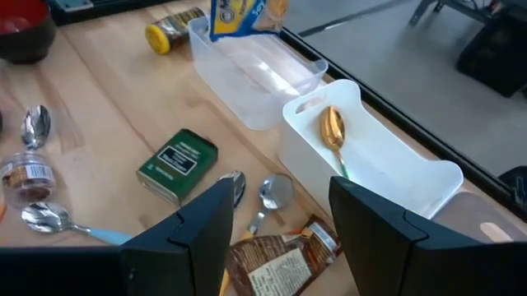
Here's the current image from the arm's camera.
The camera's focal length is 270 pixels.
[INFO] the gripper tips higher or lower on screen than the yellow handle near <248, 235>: higher
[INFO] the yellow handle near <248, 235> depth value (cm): 30
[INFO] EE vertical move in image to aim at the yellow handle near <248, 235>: down
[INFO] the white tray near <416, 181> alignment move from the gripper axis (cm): 20 to the right, then 11 down
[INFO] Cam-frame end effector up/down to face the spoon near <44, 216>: down
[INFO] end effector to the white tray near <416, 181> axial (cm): 23
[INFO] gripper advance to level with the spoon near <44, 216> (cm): 14
